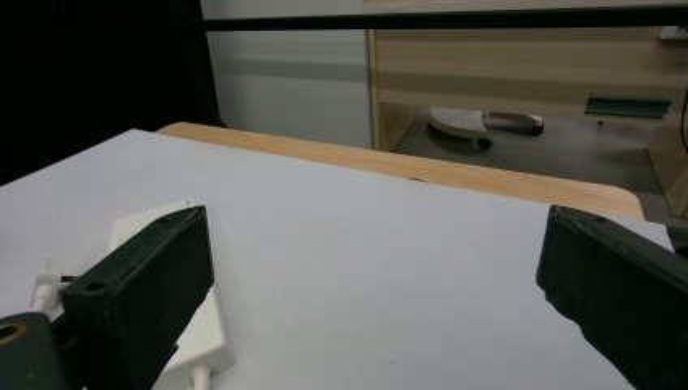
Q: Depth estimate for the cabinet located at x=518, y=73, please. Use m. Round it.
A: 1.26
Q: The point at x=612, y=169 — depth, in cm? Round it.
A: 150
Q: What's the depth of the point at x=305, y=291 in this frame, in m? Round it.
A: 0.30
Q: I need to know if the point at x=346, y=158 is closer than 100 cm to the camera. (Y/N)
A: Y.
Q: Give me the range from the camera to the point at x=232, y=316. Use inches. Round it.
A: 11
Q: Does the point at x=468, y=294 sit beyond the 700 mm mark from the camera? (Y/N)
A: N.
